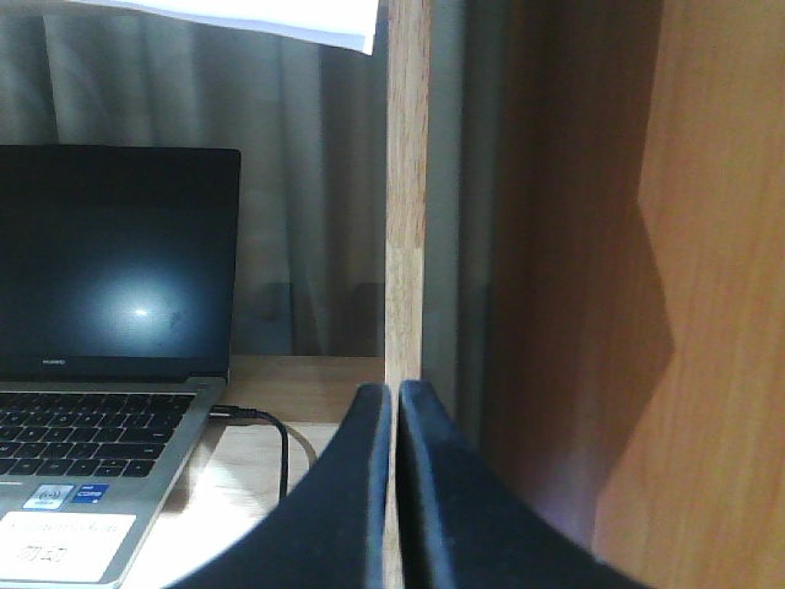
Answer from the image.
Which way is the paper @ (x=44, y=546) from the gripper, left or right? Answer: Left
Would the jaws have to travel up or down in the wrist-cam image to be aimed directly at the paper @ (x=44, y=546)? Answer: Down
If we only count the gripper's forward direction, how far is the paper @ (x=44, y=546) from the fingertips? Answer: Approximately 17.1cm
